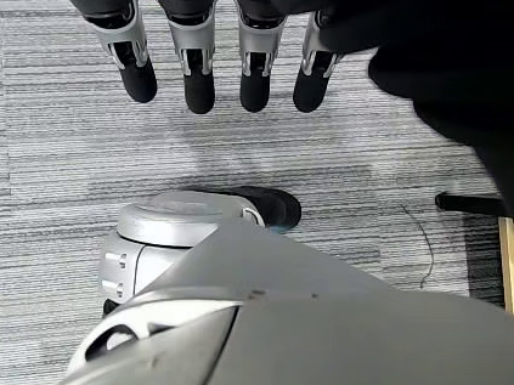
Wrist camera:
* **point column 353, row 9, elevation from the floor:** 497 millimeters
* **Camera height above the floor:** 559 millimeters
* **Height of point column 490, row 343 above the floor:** 474 millimeters
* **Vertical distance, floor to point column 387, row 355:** 475 millimeters
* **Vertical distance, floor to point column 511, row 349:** 476 millimeters
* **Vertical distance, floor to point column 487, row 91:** 500 millimeters
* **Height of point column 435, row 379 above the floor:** 483 millimeters
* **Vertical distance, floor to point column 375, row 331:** 466 millimeters
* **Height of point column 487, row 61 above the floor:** 503 millimeters
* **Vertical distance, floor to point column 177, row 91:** 0 millimeters
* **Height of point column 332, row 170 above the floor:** 0 millimeters
